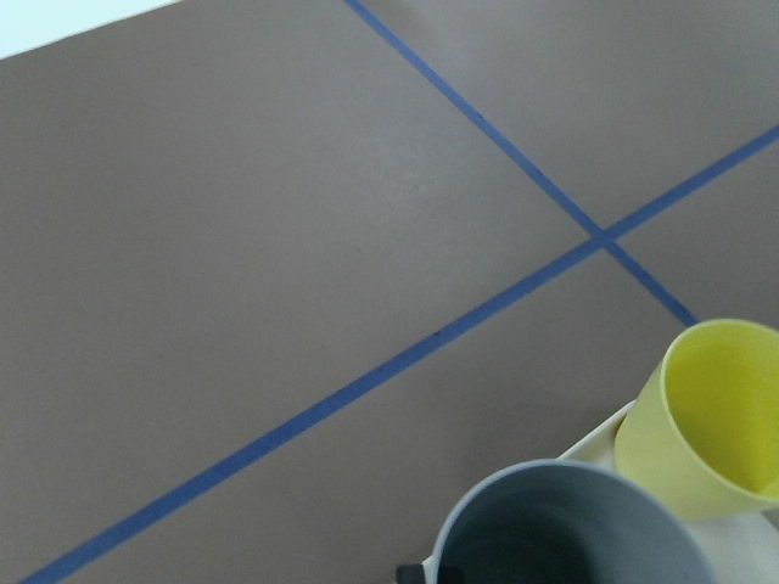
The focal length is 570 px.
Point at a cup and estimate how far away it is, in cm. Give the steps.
Location: (726, 355)
Endpoints: (696, 325), (696, 518)
Apparent size = 518 − 325 = 193 px
Real size ≈ 8.7 cm
Depth = focal length × real size / apparent size = 570 × 8.7 / 193 = 25.7 cm
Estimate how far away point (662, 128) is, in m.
0.435
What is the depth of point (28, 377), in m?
0.315
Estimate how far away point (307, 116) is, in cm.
43.2
